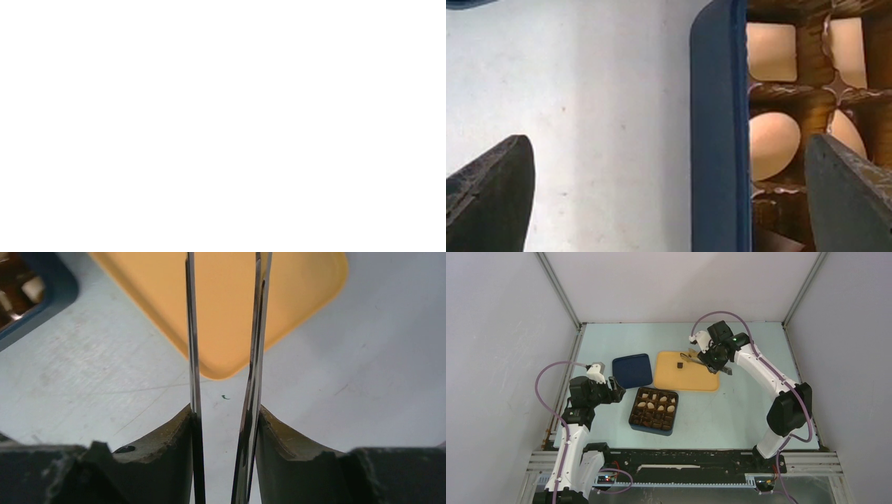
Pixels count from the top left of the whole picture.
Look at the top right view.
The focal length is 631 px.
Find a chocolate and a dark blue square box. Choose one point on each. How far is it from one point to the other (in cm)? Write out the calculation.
Chocolate: pixel (772, 145), depth ≈ 28.3 cm
Dark blue square box: pixel (714, 202), depth ≈ 26.7 cm
Gap in the image plane ≈ 3.5 cm
Depth gap = 28.3 - 26.7 = 1.6 cm
Total distance = sqrt(gap in the image plane^2 + depth gap^2) = sqrt(3.5^2 + 1.6^2) = 3.8 cm
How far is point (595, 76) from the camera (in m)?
0.287
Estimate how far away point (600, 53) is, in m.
0.290
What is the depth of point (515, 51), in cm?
27.8
